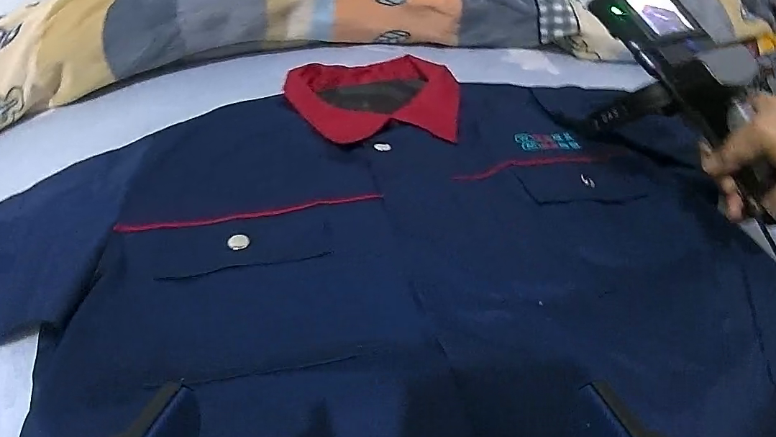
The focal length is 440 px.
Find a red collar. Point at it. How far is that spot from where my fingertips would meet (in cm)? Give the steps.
Where the fingertips would meet: at (386, 372), depth ≈ 13.1 cm
Red collar: at (434, 109), depth ≈ 40.5 cm
Forward = object depth - fingertip depth = 40.5 - 13.1 = 27.4 cm
Right of the fingertips ≈ 4.5 cm
Down from the fingertips ≈ -17.6 cm
Distance = √(forward² + right² + down²) = √(27.4² + 4.5² + (-17.6)²) = 32.9 cm
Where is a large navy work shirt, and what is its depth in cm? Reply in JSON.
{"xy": [390, 277], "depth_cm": 26.3}
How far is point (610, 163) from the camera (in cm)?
35.7
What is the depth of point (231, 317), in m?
0.24
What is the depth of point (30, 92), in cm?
43.3
